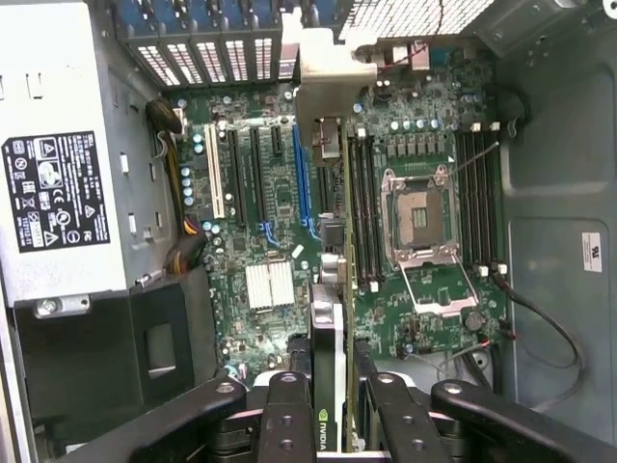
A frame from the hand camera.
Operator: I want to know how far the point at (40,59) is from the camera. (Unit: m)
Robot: Roughly 0.207 m from the viewpoint.
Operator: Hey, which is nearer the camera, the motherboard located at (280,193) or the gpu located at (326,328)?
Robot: The gpu is closest.
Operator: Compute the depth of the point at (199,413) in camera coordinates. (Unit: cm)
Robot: Somewhere near 8.8 cm.
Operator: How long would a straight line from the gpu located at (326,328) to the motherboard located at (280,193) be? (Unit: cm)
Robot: Estimated: 25.2 cm.
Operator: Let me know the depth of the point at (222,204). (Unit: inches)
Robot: Its depth is about 13.8 in.
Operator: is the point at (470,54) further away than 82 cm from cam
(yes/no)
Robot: No
